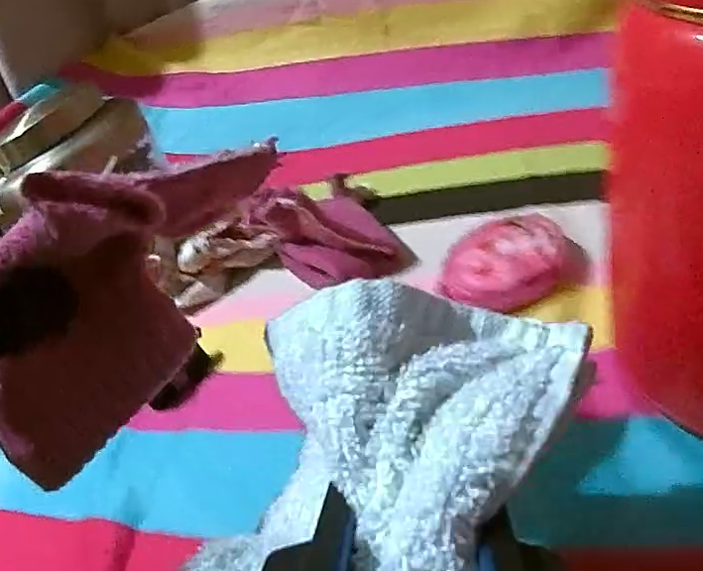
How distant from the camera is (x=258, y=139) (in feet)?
1.925

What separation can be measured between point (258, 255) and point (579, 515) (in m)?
0.280

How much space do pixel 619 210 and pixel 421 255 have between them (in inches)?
7.23

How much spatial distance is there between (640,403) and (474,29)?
42.6cm

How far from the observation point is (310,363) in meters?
0.127

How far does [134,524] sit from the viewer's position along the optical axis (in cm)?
28.6

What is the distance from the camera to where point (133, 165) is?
16.05 inches

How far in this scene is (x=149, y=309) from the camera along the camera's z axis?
0.556 feet

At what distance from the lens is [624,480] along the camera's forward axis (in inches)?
8.44

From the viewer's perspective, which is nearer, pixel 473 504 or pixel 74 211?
pixel 473 504

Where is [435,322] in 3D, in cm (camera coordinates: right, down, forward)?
(1.8, 0.8, 12.7)

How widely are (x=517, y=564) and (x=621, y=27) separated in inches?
6.70

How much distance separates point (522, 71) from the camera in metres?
0.528

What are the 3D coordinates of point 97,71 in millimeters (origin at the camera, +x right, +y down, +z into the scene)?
(-293, -246, 627)

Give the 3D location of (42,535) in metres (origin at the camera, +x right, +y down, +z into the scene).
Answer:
(-0.184, 0.140, 0.301)

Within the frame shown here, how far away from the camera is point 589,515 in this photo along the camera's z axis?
0.686ft

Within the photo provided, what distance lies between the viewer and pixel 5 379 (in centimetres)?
14.8

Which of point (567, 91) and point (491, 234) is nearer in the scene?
point (491, 234)

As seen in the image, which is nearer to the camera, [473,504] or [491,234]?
[473,504]

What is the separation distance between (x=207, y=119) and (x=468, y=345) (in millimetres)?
546

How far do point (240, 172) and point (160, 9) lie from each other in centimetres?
54.8

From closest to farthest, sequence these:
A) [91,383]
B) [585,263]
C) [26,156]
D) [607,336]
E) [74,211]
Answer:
1. [74,211]
2. [91,383]
3. [607,336]
4. [585,263]
5. [26,156]

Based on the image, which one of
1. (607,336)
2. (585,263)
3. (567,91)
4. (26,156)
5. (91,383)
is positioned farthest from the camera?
(567,91)
